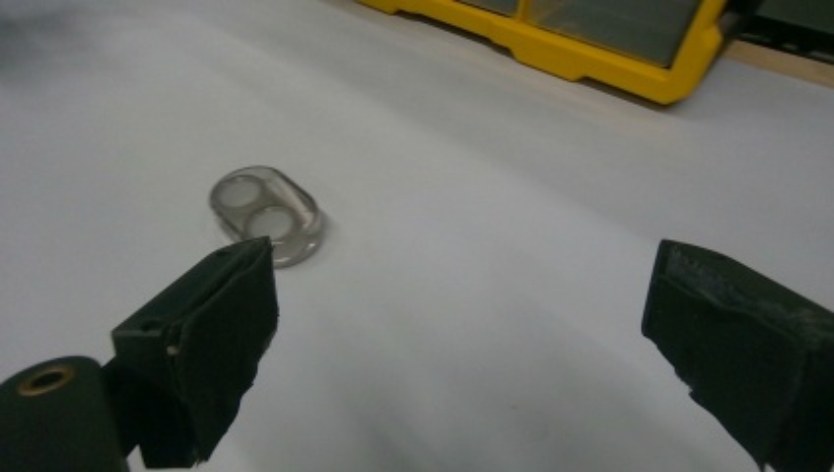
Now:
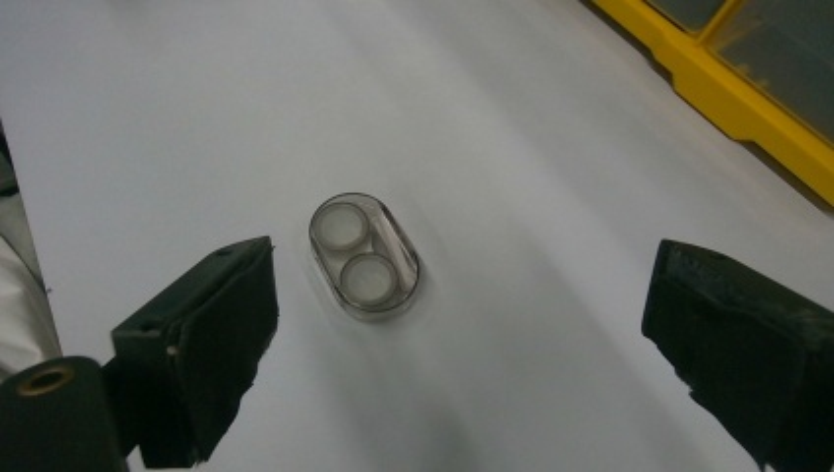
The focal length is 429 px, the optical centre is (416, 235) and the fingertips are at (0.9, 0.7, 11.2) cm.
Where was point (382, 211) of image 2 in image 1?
[278, 176]
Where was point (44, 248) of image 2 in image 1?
out of view
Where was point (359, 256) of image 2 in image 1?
[260, 210]
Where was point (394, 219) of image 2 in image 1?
[289, 179]
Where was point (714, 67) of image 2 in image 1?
[539, 33]
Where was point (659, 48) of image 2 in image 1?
[493, 32]
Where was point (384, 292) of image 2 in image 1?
[286, 232]
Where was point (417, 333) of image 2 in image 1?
[330, 272]
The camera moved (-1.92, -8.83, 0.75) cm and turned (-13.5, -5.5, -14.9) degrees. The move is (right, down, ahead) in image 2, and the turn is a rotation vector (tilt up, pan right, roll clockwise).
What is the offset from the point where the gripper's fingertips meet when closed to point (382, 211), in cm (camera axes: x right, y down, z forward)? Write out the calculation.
Match in image 1: (278, 176)
Lens distortion: small
Corrected for the turn = (278, 176) rotated by (13.5, 5.5, 14.9) degrees = (348, 41)
Shift in y = 41 - 211 = -170 px
Pixels from centre = 41 - 235 = -194 px
Depth = (focal length * move down - pixels from centre * move ahead) / shift = (429 * (-8.83) - (-194) * 0.75) / (-170) = (-3788.07 - (-145.5)) / (-170) = -3642.57 / (-170) = 21.4 cm
Right of the camera = (x - centre x) * depth / focal length = (382 - 416) * 21.4 / 429 = -1.7 cm
Down from the camera = (y - centre y) * depth / focal length = (211 - 235) * 21.4 / 429 = -1.2 cm
From the fingertips = (right, down, depth) - fingertips = (-1.7, -1.2, 21.4) - (0.9, 0.7, 11.2) = (-2.6, -1.9, 10.2) cm
Between the fingers? no
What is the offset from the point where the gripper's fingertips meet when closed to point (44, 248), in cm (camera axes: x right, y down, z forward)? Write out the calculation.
Match in image 1: out of view, so can't triangulate
Depth: about 20.8 cm
Right of the camera: about -18.2 cm
Down from the camera: about 0.7 cm
From the fingertips = (right, down, depth) - fingertips = (-18.2, 0.7, 20.8) - (0.9, 0.7, 11.2) = (-19.1, 0.0, 9.6) cm
Between the fingers? no
